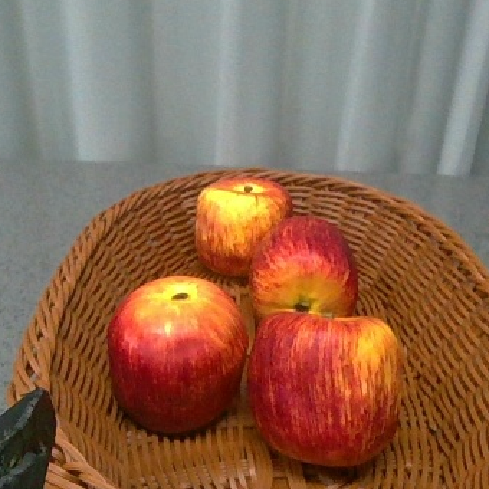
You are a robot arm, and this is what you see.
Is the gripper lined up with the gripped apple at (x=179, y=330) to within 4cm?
Nope.
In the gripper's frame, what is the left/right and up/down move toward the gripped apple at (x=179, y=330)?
Left by 3.3cm, down by 7.9cm.
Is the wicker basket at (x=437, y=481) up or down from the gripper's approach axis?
Down.
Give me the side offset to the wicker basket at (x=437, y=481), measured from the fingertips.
Right by 8.4cm.
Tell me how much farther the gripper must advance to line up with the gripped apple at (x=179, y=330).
13.2cm.
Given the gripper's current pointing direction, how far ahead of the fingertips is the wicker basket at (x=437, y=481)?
10.0cm.
